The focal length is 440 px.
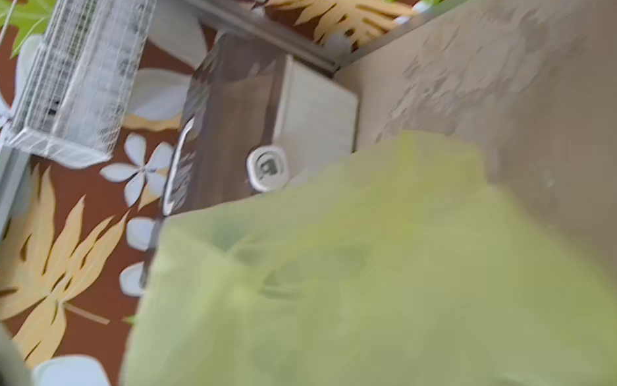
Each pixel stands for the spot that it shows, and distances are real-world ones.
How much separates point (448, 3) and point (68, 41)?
50.2 centimetres

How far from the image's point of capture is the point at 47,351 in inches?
23.99

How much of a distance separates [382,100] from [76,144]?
38.0 centimetres

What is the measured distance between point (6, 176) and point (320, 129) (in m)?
0.394

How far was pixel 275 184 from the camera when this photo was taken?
54.6 centimetres

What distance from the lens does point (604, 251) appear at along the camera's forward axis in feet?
1.014

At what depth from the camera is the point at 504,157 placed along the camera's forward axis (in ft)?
1.332

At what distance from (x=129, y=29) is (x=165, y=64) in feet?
0.620

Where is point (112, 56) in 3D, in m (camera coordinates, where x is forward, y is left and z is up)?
(0.505, 0.217, 0.143)

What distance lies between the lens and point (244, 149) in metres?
0.551

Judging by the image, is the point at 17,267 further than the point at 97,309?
No

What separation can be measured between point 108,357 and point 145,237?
15.9cm

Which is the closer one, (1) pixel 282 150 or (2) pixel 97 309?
(1) pixel 282 150

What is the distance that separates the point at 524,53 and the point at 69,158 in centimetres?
54.4

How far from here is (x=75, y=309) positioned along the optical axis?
627mm

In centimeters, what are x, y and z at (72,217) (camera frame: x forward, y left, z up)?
(63.1, 32.0, -3.0)

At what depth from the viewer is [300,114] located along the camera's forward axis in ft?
1.948

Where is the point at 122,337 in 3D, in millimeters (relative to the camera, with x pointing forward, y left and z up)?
(654, 260, -190)

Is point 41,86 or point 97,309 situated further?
point 97,309

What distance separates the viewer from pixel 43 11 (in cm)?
61.7

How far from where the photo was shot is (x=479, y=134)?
1.447ft
